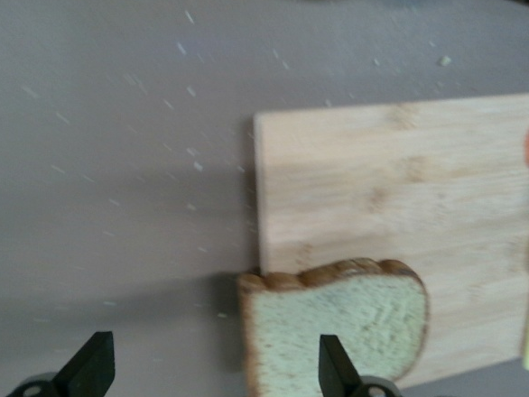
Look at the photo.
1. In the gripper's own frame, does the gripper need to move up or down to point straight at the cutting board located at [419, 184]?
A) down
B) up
B
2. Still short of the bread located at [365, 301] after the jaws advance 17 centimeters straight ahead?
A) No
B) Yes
A
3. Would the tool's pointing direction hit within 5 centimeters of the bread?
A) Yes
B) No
B
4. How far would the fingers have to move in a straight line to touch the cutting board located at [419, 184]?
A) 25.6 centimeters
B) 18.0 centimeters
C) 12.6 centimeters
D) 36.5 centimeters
B
